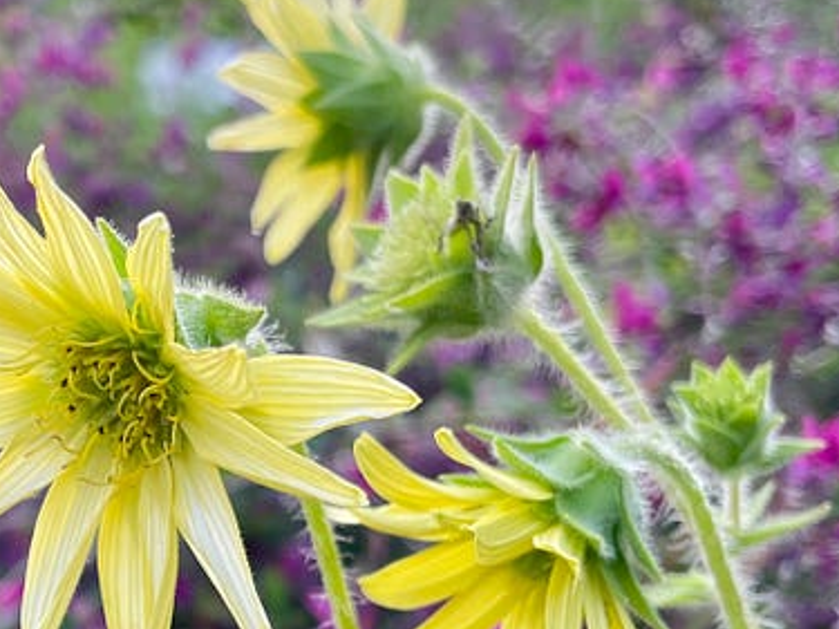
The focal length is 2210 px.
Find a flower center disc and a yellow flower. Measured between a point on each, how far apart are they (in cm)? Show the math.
Flower center disc: at (124, 395), depth ≈ 26.3 cm
Yellow flower: at (104, 408), depth ≈ 26.5 cm
Difference in the image plane ≈ 0.3 cm
Depth difference = 26.5 - 26.3 = 0.2 cm
Straight-line distance = sqrt(difference in the image plane^2 + depth difference^2) = sqrt(0.3^2 + 0.2^2) = 0.4 cm
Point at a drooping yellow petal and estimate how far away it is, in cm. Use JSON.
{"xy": [139, 576], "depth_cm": 25.8}
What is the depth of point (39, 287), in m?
0.264
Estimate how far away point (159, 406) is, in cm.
26.1
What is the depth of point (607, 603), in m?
0.256
